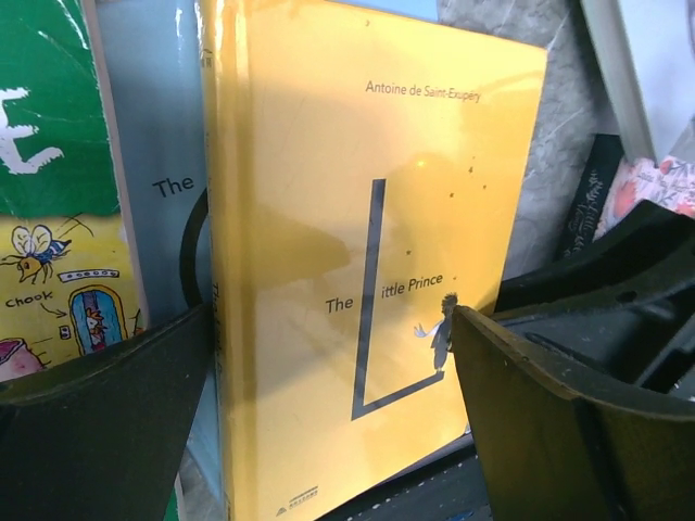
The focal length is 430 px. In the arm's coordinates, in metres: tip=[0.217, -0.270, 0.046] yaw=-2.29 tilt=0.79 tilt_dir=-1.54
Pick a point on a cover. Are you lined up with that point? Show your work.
Cover: pixel (367, 157)
Spot straight below the gripper: (319, 307)
Offset right in the picture ≈ 0.020 m
Offset up in the picture ≈ 0.052 m
Picture right, in the arm's axes = (cos(yaw), sin(yaw)) = (cos(-2.29), sin(-2.29)) = (-0.659, -0.752)
Picture up, in the arm's axes = (-sin(yaw), cos(yaw)) = (0.752, -0.659)
Move = offset right × picture right + offset up × picture up = 0.020 × (-0.659, -0.752) + 0.052 × (0.752, -0.659) = (0.026, -0.049) m
New position = tip + move = (0.217, -0.270) + (0.026, -0.049) = (0.243, -0.319) m
Length of the move = √(0.026² + (-0.049)²) = 0.055 m
Lined up (within 0.02 m)? 0.055 ≥ 0.02, so no
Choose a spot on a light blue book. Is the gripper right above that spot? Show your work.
Light blue book: pixel (148, 35)
Spot straight below the gripper: (319, 307)
Offset right in the picture ≈ -0.041 m
Offset up in the picture ≈ 0.086 m
Picture right, in the arm's axes = (cos(yaw), sin(yaw)) = (cos(-2.29), sin(-2.29)) = (-0.659, -0.752)
Picture up, in the arm's axes = (-sin(yaw), cos(yaw)) = (0.752, -0.659)
Move = offset right × picture right + offset up × picture up = -0.041 × (-0.659, -0.752) + 0.086 × (0.752, -0.659) = (0.092, -0.026) m
New position = tip + move = (0.217, -0.270) + (0.092, -0.026) = (0.309, -0.296) m
Length of the move = √(0.092² + (-0.026)²) = 0.096 m
Lined up (within 0.02 m)? 0.096 ≥ 0.02, so no
